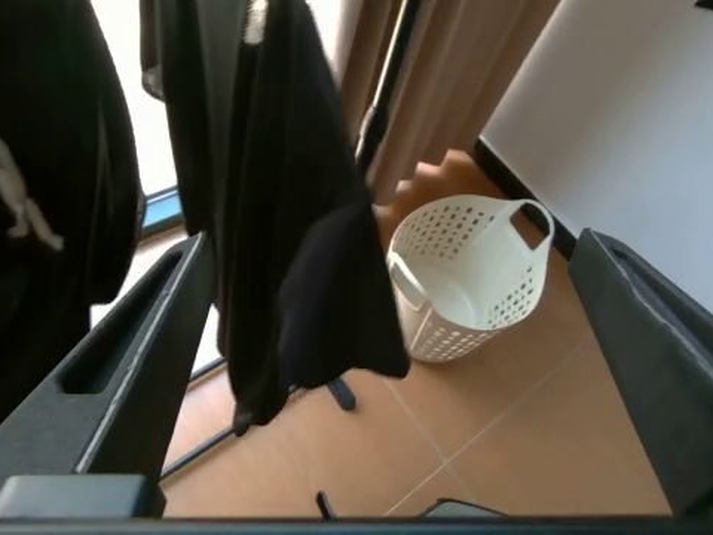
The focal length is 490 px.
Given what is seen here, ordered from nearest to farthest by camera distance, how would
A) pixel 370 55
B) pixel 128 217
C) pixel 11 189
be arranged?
pixel 11 189, pixel 128 217, pixel 370 55

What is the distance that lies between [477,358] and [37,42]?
51.30 inches

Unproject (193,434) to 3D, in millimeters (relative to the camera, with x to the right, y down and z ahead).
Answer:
(-393, 405, 1169)

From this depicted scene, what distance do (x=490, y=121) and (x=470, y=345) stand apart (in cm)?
91.7

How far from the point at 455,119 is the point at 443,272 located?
0.491m

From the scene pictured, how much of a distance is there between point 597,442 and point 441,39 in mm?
1150

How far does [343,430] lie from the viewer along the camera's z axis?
48.59 inches

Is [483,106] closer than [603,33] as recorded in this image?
No

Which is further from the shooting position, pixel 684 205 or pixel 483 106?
pixel 483 106

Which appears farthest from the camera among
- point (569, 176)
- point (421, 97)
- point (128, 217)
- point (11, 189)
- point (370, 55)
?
point (569, 176)

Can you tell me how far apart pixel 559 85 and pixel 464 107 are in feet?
0.948

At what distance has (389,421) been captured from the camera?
126.8 centimetres

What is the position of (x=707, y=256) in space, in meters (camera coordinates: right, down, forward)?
(0.968, -0.031, 1.305)

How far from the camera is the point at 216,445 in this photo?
3.811 ft

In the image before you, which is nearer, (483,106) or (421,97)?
(421,97)

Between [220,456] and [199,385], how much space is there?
0.186 meters

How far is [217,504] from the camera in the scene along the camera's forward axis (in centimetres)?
109.6

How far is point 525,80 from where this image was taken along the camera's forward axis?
154.4 centimetres

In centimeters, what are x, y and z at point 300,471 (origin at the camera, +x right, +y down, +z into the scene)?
(-13.4, 49.4, 116.4)

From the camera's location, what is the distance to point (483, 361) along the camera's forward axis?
1.414 meters

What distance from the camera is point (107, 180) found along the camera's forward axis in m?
0.443

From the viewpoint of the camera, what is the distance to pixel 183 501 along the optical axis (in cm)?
108.8

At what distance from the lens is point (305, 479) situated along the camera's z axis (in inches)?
45.48
